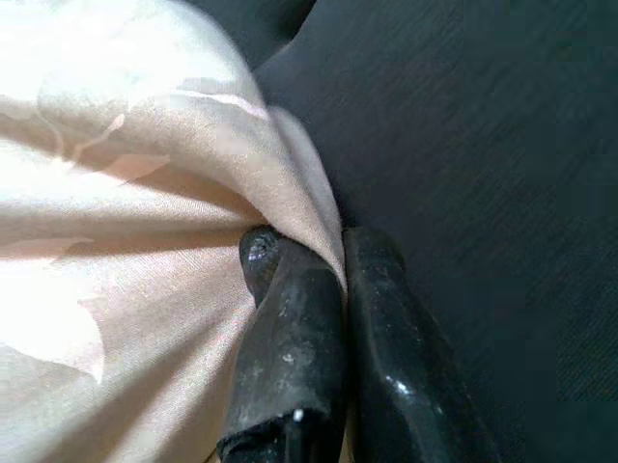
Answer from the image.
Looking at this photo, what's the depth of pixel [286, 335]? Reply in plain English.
The camera is separated from pixel [286, 335] by 2.2 inches.
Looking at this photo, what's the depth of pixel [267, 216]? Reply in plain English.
The camera is separated from pixel [267, 216] by 3.1 inches.
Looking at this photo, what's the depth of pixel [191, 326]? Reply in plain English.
The camera is separated from pixel [191, 326] by 3.6 inches.
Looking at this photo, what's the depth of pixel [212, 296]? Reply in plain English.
The camera is separated from pixel [212, 296] by 3.7 inches.
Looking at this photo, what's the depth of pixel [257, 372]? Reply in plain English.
The camera is separated from pixel [257, 372] by 2.1 inches.
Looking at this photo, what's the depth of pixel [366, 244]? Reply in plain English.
The camera is separated from pixel [366, 244] by 3.0 inches.
